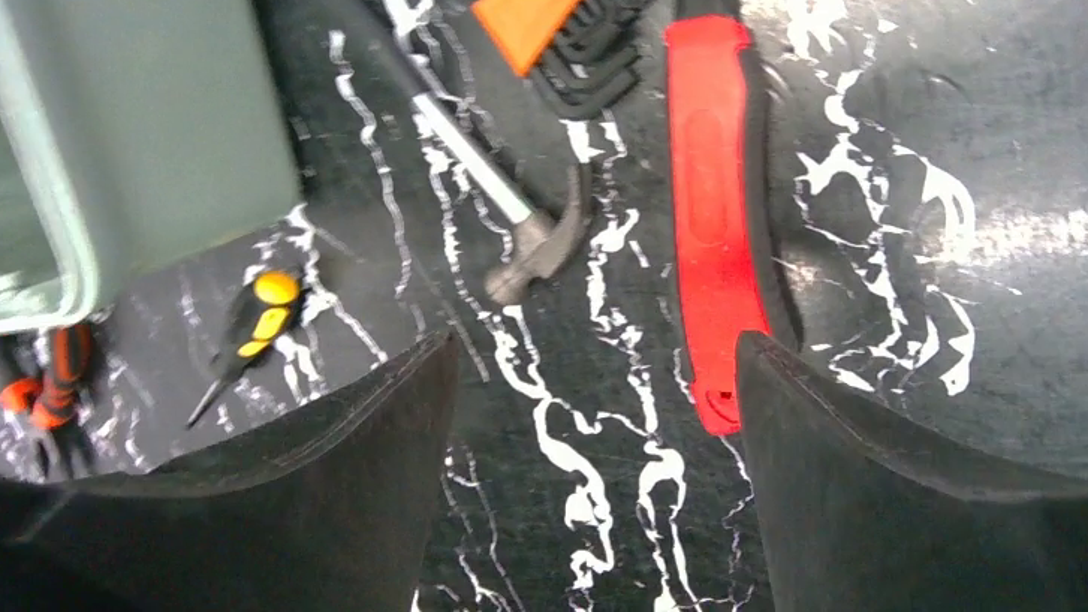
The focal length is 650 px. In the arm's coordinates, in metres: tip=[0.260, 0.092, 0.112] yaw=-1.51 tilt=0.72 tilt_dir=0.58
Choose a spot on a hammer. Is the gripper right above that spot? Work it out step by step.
Hammer: pixel (546, 241)
Where the gripper would land: (688, 257)
Gap right in the image ≈ -0.055 m
Gap up in the image ≈ 0.000 m
Image right, in the arm's axes = (cos(yaw), sin(yaw)) = (cos(-1.51), sin(-1.51)) = (0.061, -0.998)
Image up, in the arm's axes = (-sin(yaw), cos(yaw)) = (0.998, 0.061)
Move = gap right × image right + gap up × image up = -0.055 × (0.061, -0.998) + 0.000 × (0.998, 0.061) = (-0.003, 0.055) m
Target = tip + move = (0.260, 0.092) + (-0.003, 0.055) = (0.257, 0.147) m
Length of the move = √((-0.003)² + 0.055²) = 0.055 m
Lined up (within 0.02 m)? 0.055 ≥ 0.02, so no
